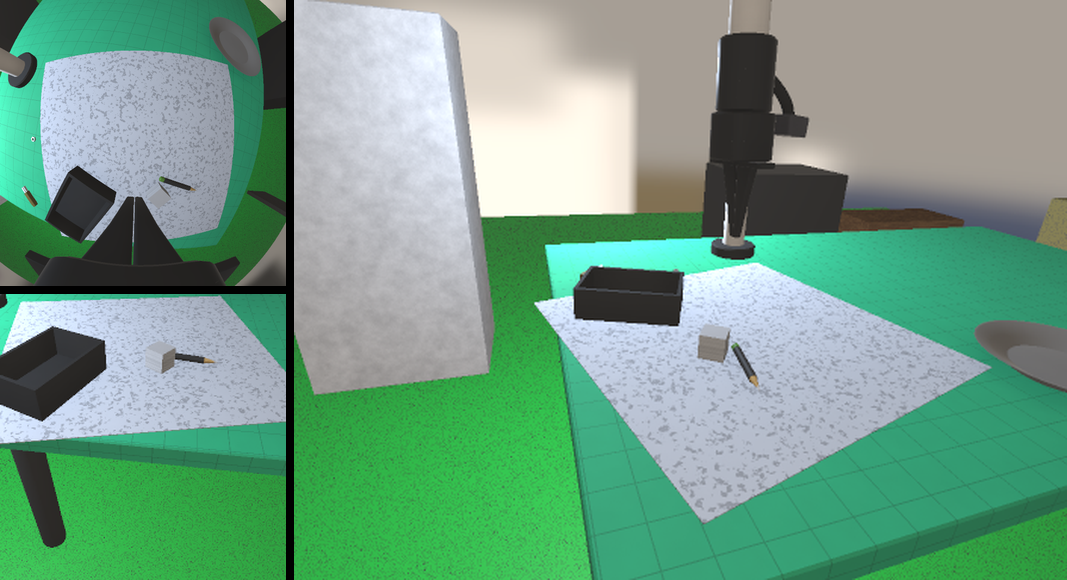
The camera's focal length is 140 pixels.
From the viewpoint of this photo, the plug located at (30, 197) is 223 mm away.
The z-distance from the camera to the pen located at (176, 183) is 250 mm.
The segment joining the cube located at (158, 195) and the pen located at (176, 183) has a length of 46 mm.
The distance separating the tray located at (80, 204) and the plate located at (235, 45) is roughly 554 mm.
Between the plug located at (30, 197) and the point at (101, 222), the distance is 184 mm.
